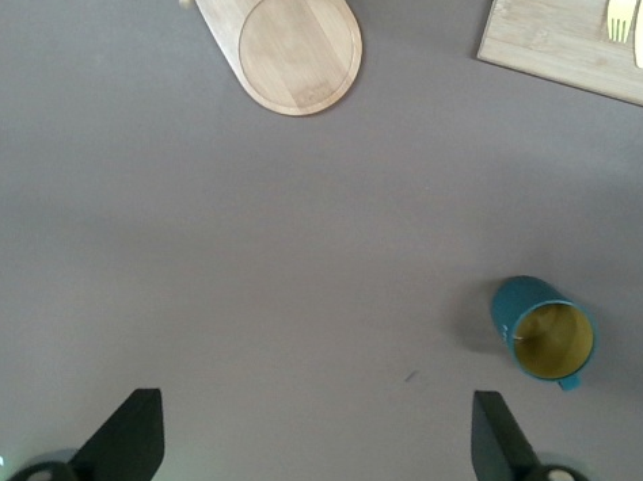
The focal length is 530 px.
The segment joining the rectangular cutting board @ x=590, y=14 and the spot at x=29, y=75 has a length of 59.9 cm.
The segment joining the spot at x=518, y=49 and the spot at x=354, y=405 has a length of 43.4 cm.
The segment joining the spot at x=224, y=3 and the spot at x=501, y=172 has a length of 34.2 cm.
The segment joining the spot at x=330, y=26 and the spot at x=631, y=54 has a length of 30.7 cm.
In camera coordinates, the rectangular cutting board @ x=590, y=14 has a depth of 50.1 cm.
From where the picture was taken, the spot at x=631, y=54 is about 50.5 cm away.
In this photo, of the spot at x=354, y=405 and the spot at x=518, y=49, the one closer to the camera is the spot at x=518, y=49.
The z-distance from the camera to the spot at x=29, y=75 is 58.7 cm.
